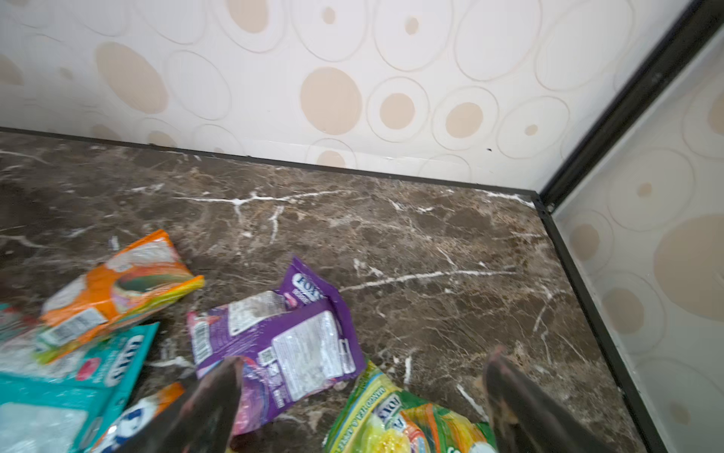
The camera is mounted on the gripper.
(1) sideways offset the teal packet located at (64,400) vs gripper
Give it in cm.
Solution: 25.4 to the left
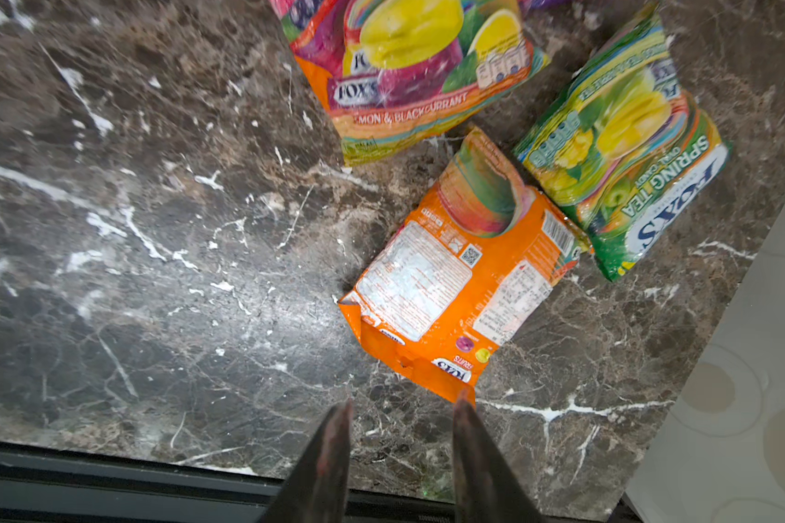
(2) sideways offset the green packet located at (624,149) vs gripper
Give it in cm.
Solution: 16.3 to the right
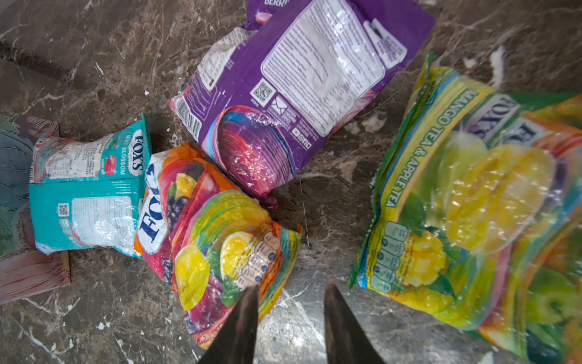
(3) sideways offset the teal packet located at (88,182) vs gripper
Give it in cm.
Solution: 19.7 to the left
